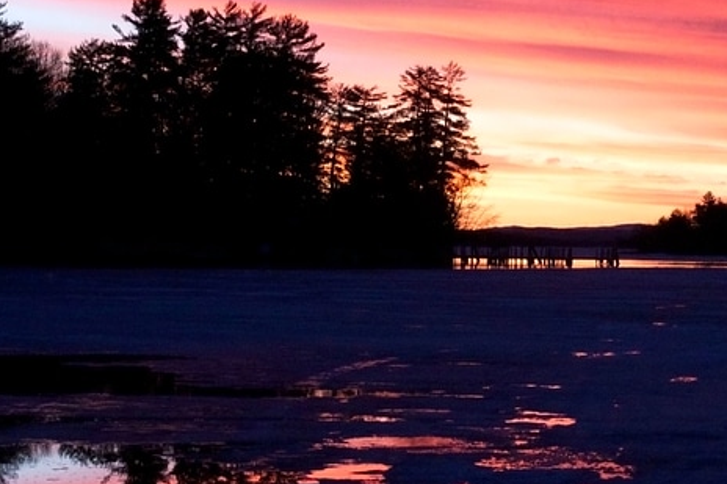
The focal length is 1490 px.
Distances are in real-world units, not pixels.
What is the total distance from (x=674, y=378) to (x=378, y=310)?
46.4 feet

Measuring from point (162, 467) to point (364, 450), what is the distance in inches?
62.8

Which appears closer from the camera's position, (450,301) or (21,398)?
(21,398)

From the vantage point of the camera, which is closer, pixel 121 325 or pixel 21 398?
pixel 21 398

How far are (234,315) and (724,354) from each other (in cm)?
1113

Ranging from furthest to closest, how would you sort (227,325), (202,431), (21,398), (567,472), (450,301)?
(450,301), (227,325), (21,398), (202,431), (567,472)

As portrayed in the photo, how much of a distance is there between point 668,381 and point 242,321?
37.5 ft

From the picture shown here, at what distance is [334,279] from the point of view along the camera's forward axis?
163 feet

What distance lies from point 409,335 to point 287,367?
545 centimetres

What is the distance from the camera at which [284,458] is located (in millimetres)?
11459

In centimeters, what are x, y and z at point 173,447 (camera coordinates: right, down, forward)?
(-149, 161, 1202)

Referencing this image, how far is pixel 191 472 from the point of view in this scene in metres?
10.9

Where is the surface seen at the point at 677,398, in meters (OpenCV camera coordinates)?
(3.12, 1.56, 14.78)

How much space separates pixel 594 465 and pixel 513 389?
17.1ft

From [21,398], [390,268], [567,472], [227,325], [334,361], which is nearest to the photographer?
[567,472]

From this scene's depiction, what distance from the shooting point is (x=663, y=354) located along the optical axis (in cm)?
1992

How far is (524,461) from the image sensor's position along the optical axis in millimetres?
11087

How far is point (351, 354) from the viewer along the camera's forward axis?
20273 mm

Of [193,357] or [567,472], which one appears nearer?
[567,472]

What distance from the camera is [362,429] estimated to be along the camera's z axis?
507 inches

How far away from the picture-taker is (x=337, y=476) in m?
10.6

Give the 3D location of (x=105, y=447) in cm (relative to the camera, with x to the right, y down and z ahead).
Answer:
(-202, 161, 1206)

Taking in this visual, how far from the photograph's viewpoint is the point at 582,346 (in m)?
21.6
